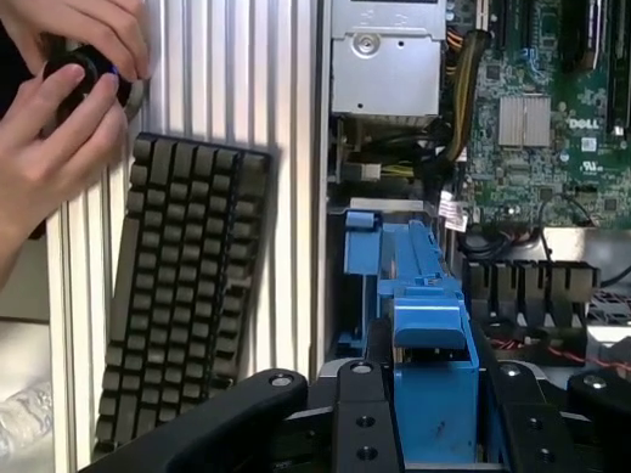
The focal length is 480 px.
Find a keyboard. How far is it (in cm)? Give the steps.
Pixel: (182, 277)
Endpoints: (117, 293), (244, 311)
Size in pixels = sqrt((244 - 117)^2 + (311 - 293)^2) = 128 px
Real size ≈ 11.7 cm
Distance from the camera = focal length * real size / size in pixels = 480 * 11.7 / 128 = 43.9 cm
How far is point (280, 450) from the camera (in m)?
0.098
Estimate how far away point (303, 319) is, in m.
0.459
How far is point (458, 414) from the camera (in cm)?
11.5
